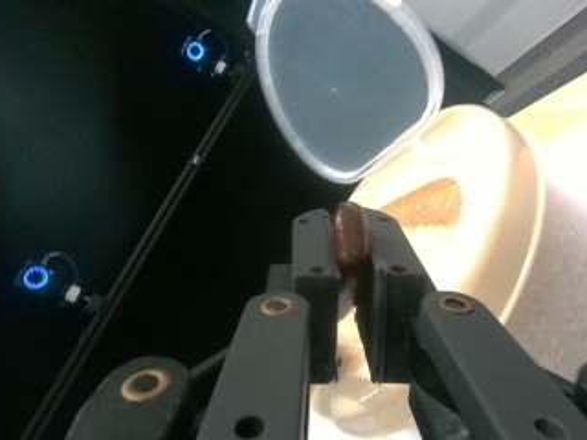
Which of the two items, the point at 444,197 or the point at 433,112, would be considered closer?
the point at 433,112

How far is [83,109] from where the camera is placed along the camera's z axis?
1.214 m

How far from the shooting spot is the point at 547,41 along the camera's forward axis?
171.8 cm

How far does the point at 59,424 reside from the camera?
3.394ft

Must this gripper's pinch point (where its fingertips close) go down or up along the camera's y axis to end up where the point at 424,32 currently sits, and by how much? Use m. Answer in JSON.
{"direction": "up", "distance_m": 0.100}

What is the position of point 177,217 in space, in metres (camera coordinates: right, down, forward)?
(-0.360, -0.008, 1.248)

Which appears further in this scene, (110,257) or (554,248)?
(110,257)

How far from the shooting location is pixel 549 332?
0.164 meters

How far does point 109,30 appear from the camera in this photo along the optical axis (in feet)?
4.259

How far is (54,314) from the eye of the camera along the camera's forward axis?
1.078 metres

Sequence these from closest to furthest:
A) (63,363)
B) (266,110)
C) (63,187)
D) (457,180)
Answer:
(457,180) < (63,363) < (63,187) < (266,110)

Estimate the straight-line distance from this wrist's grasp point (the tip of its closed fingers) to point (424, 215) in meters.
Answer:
0.173

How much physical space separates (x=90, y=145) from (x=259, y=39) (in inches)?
42.86

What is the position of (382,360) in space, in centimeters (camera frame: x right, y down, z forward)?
(1.8, 2.9, 8.1)

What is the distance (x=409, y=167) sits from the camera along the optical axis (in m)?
0.248

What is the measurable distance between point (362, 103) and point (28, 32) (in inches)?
52.69

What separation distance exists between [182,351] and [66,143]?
69.4cm

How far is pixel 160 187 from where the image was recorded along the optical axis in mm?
1248

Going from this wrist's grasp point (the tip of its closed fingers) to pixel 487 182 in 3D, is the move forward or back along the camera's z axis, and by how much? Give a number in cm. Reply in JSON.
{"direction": "forward", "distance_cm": 5.8}

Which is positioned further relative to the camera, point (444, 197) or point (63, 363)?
point (63, 363)

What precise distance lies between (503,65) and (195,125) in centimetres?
149.0

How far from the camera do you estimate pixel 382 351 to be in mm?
81

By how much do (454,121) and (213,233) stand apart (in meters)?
1.120

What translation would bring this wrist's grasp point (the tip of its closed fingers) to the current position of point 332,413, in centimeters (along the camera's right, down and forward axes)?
(0.7, 8.4, 7.7)

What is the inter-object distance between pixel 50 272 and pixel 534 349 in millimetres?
1206

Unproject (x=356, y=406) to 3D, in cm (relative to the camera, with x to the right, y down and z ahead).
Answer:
(2.8, 8.2, 17.4)

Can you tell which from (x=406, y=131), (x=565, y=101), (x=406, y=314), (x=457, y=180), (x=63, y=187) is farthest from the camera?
(x=63, y=187)
